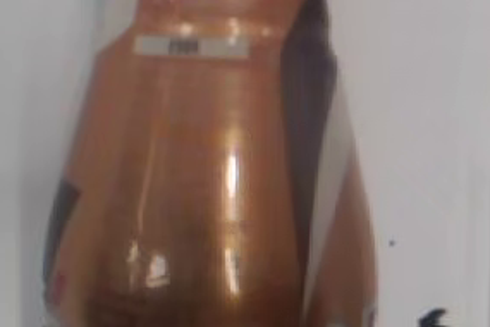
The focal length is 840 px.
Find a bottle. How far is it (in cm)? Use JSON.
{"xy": [210, 271], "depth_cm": 11.7}
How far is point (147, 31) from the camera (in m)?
0.122
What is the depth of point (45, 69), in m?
0.159
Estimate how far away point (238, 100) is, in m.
0.118
